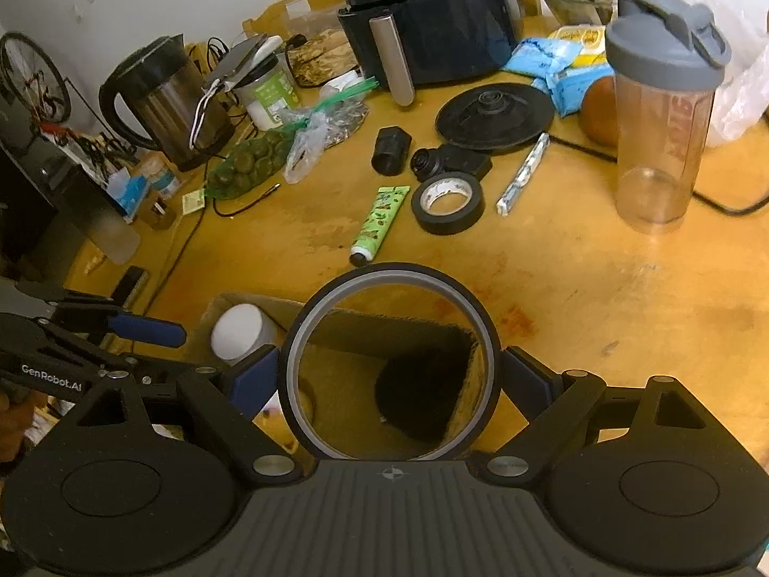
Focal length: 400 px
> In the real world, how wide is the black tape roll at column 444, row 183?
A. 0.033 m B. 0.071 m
B
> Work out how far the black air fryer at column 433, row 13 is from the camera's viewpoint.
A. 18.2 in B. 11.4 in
A
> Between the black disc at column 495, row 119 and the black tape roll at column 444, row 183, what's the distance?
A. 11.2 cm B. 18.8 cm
A
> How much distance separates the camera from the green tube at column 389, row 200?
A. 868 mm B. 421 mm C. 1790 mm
B
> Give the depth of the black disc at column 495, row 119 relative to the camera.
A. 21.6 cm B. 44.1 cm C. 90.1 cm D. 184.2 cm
B
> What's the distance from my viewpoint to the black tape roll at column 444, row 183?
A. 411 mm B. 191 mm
A
